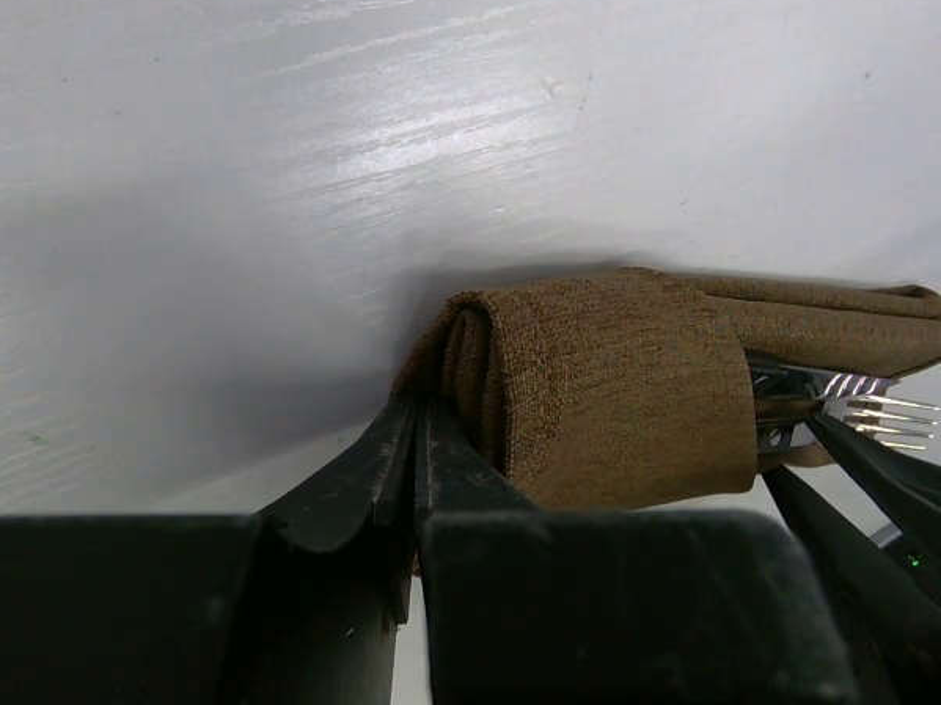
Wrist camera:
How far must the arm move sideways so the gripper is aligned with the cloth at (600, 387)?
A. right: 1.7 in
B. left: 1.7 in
A. right: 1.7 in
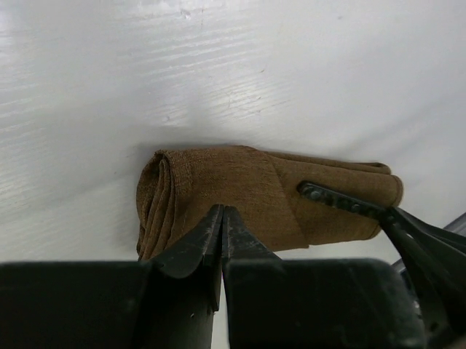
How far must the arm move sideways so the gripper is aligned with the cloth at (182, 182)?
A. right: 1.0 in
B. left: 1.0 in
B. left: 1.0 in
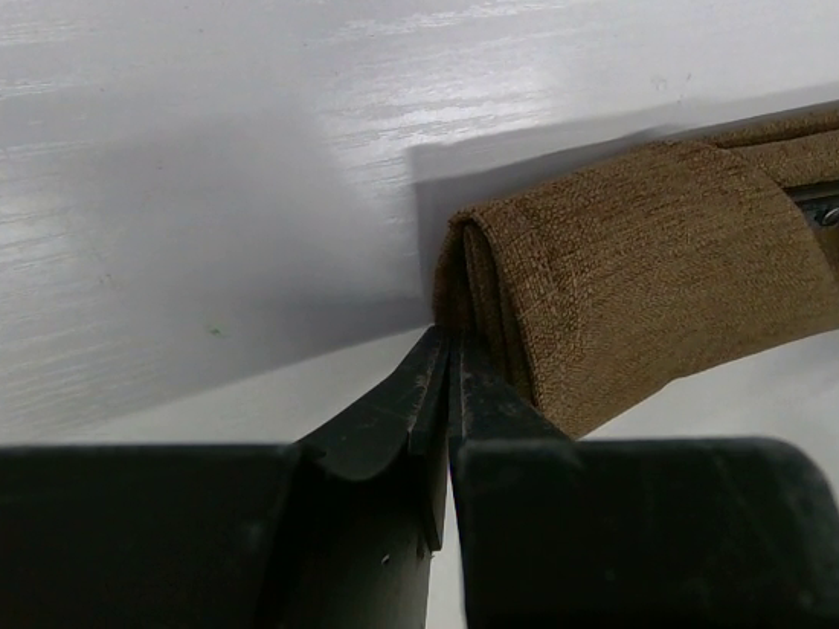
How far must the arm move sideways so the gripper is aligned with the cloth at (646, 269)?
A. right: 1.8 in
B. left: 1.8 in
A. right: 1.8 in
